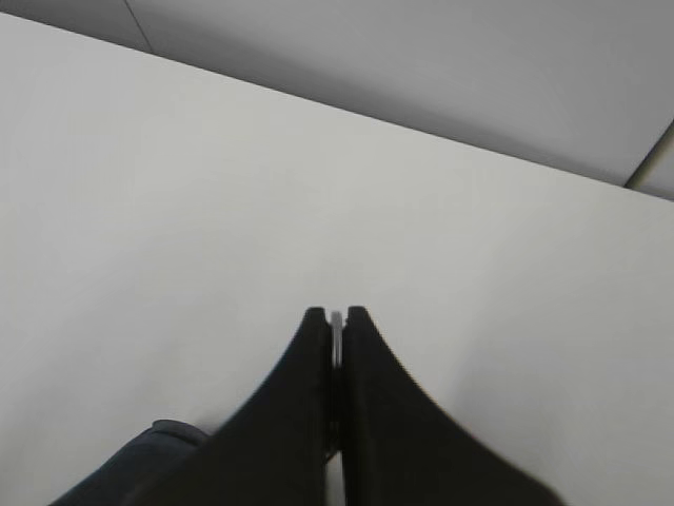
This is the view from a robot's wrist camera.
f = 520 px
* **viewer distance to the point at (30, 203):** 0.354 m
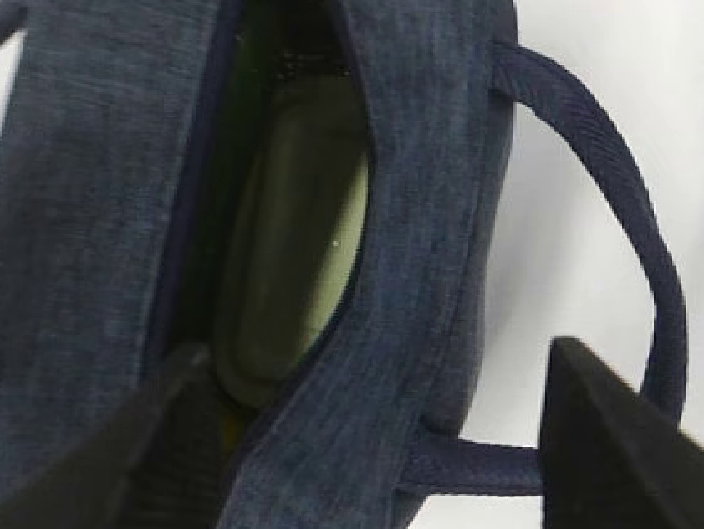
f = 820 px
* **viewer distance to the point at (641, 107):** 0.400 m
